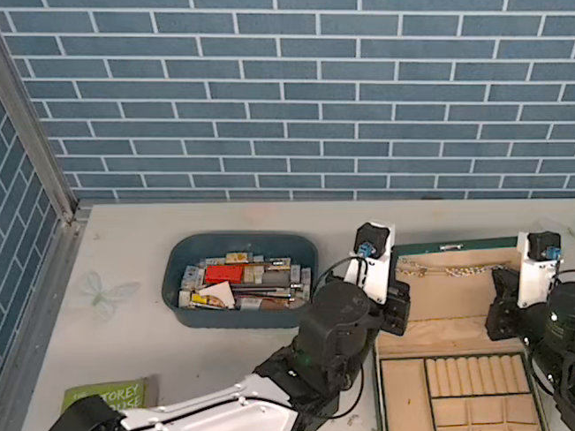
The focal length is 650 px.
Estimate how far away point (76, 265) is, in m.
1.142
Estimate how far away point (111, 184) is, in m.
1.248
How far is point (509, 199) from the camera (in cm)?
127.5
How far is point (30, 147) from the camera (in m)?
1.144
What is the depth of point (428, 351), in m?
0.977
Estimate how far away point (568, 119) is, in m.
1.132
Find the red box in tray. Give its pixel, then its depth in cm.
(214, 273), 111.0 cm
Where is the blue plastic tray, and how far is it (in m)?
(234, 279), 1.092 m
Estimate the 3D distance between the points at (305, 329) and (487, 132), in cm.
64.4
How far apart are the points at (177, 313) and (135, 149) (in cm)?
33.6
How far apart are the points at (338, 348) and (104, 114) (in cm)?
69.8
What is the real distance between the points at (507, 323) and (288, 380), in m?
0.296
